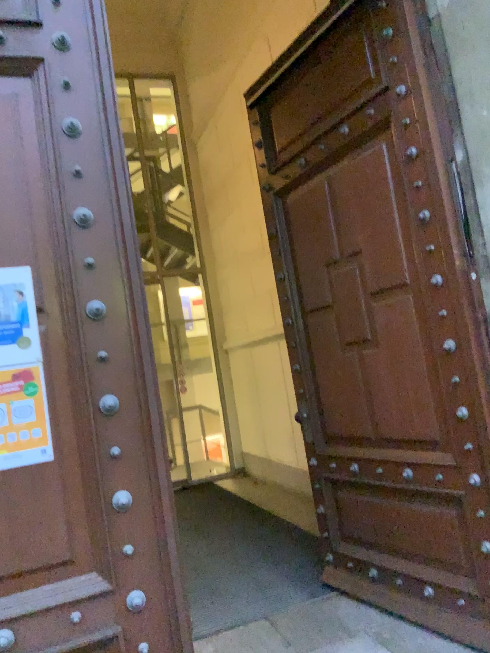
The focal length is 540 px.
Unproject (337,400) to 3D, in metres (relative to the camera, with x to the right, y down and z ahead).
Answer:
(0.55, 0.48, 3.23)

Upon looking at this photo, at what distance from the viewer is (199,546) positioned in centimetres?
445

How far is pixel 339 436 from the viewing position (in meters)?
3.25

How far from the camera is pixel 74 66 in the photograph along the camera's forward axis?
1831mm

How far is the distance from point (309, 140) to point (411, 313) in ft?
4.04

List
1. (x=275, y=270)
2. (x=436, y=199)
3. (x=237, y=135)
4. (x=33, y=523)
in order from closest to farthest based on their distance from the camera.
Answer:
(x=33, y=523)
(x=436, y=199)
(x=275, y=270)
(x=237, y=135)

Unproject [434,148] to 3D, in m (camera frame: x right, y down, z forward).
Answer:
(0.85, -0.77, 2.44)

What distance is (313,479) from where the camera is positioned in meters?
3.46

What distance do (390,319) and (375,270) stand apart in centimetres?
27

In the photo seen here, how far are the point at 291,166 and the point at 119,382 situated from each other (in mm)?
2108

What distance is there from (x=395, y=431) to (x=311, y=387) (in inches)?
26.8

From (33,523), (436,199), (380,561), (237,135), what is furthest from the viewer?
(237,135)

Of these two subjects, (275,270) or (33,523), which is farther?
(275,270)

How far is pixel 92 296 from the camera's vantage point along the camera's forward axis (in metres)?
1.76

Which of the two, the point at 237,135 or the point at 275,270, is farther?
the point at 237,135

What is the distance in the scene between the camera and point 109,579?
5.50 ft

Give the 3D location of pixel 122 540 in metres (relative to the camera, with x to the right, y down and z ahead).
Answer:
(-0.38, 0.69, 1.70)

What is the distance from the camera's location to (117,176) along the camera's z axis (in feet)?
6.02

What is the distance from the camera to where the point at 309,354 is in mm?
3404

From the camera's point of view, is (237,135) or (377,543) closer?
(377,543)

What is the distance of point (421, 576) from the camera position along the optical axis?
2752 millimetres

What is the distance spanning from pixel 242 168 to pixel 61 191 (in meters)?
2.41

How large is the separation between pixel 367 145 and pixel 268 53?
1.13 metres
